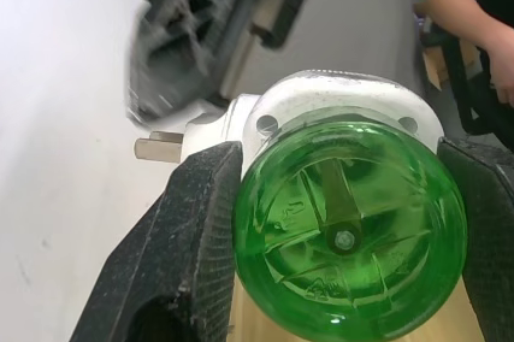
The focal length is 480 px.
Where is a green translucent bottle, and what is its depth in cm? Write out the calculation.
Position in the image: (349, 220)
Endpoints: (234, 230), (465, 230)
Apparent size = 465 − 234 = 231 px
Physical size ≈ 4.0 cm
Distance from the camera = focal length × physical size / apparent size = 480 × 4.0 / 231 = 8.3 cm
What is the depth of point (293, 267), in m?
0.086
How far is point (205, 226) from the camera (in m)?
0.066
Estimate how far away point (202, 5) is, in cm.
14.1
